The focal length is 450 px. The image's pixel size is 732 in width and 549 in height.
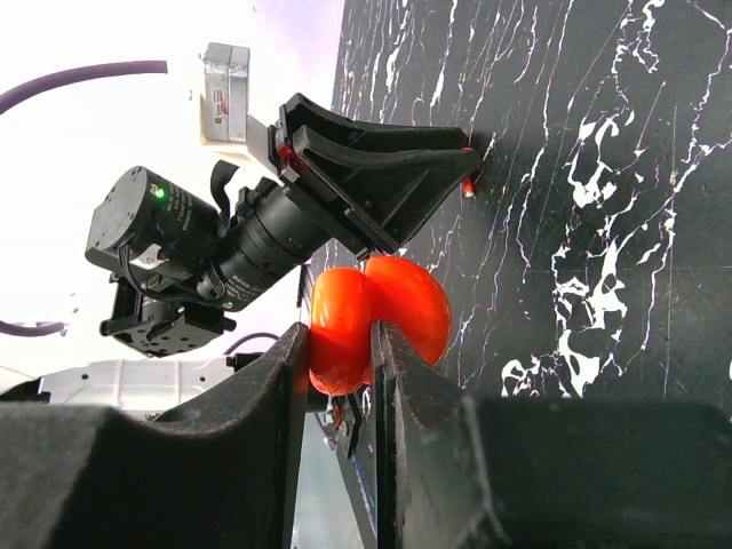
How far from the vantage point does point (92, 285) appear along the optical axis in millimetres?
357

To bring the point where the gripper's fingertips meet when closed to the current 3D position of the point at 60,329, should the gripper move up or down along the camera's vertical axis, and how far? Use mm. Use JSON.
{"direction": "down", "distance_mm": 24}

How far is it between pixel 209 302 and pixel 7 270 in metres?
0.621

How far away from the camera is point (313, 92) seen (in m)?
0.715

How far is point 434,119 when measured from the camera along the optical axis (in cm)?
36.6

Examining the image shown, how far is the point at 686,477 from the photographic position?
0.031 metres

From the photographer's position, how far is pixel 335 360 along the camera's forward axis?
13.7cm

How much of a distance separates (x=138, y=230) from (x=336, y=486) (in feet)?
1.565

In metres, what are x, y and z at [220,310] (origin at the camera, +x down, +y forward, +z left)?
(0.024, 0.342, 0.112)

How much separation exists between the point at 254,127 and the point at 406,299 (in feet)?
0.521

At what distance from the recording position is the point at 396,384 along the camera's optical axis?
89 millimetres

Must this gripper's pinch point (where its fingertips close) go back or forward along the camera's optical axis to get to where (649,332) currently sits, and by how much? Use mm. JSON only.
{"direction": "forward", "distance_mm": 28}

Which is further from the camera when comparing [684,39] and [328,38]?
[328,38]

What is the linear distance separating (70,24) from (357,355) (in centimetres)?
71.3

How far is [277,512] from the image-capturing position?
3.27 inches

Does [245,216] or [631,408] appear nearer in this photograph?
[631,408]

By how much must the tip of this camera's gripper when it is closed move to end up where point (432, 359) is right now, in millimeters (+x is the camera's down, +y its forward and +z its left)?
(10, 2, -30)

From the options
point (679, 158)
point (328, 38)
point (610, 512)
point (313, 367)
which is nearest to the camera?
point (610, 512)

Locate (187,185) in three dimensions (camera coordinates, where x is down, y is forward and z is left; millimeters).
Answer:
(-152, 732, 294)

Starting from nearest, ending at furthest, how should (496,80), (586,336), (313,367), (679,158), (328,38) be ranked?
(313,367), (679,158), (586,336), (496,80), (328,38)

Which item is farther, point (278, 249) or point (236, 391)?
point (278, 249)

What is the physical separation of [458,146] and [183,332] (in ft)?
0.785

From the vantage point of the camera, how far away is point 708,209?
0.516 ft

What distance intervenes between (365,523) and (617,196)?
44.0 centimetres

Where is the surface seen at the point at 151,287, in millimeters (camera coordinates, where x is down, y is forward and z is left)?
(6, 295, 142)

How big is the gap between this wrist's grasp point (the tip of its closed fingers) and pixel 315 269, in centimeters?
64.7

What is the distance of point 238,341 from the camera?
2.966ft
